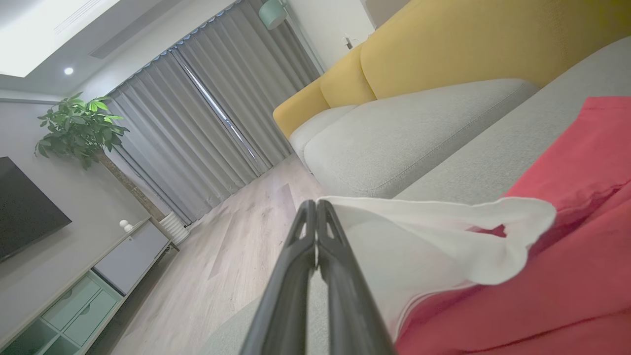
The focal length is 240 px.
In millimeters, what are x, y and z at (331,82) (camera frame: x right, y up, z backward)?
(141, 937, -2126)

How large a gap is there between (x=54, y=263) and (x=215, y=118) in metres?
2.311

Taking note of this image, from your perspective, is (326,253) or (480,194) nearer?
(326,253)

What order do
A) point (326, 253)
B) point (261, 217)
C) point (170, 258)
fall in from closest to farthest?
1. point (326, 253)
2. point (261, 217)
3. point (170, 258)

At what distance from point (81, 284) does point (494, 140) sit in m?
2.280

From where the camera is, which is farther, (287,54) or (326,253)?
(287,54)

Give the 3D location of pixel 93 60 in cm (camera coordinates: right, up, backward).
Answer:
(-263.2, 150.6, -271.2)

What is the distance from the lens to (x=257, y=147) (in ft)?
11.573

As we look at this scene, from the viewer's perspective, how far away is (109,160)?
262.9 cm

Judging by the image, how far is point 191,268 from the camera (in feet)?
6.298

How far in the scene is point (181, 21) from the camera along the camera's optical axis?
291.2 centimetres

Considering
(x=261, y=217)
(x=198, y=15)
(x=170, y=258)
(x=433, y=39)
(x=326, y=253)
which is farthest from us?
(x=198, y=15)

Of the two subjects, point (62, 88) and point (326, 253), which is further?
point (62, 88)

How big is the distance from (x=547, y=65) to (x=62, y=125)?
351.0 cm

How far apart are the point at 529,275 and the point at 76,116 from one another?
3398 mm

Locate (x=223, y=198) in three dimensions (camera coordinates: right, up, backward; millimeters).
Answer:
(-1389, -171, -3623)

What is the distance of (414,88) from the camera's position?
1.132 metres

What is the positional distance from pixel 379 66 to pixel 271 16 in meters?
2.060

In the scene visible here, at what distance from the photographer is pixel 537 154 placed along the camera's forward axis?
286mm

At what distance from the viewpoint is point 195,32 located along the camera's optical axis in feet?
9.933

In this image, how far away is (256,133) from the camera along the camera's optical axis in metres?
3.477

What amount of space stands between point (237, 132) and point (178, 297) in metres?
2.402

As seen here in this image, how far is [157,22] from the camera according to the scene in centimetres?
286.4
